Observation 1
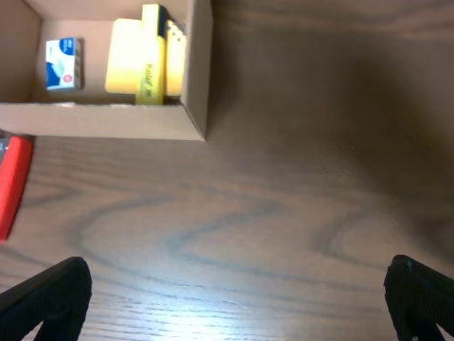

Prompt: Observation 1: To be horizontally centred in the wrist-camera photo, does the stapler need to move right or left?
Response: right

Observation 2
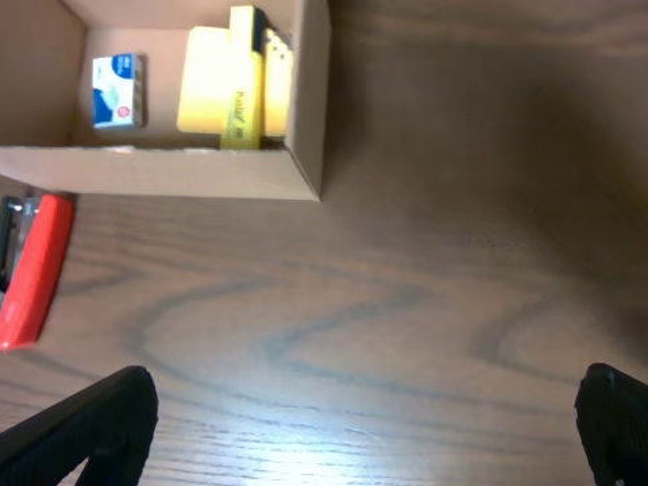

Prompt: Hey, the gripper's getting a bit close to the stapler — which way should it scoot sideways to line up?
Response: left

